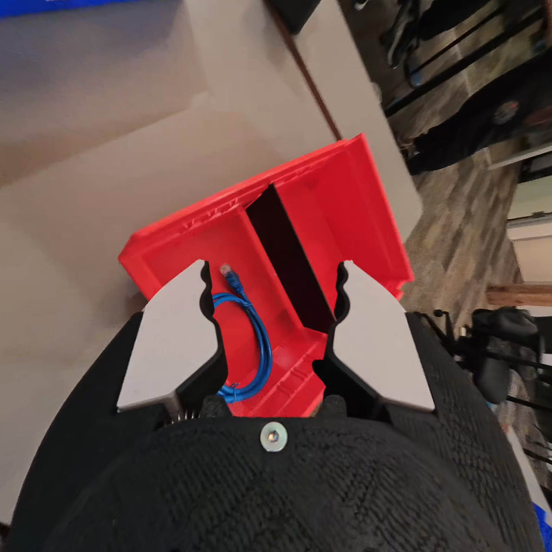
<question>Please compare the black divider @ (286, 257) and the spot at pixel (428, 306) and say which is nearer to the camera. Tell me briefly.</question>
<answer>The black divider @ (286, 257), I think.</answer>
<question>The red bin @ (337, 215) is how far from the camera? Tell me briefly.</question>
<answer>Approximately 36.2 centimetres.</answer>
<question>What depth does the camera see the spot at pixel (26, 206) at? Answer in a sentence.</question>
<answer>The spot at pixel (26, 206) sits about 19.6 centimetres away.</answer>
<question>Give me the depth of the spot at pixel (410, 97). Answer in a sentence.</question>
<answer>The spot at pixel (410, 97) sits about 153.5 centimetres away.</answer>
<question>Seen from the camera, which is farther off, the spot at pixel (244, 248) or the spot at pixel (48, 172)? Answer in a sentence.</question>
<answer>The spot at pixel (244, 248) lies farther out.</answer>
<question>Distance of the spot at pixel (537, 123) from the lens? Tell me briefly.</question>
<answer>Approximately 108.2 centimetres.</answer>
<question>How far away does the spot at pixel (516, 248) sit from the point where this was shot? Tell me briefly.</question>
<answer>Depth: 350.0 centimetres.</answer>
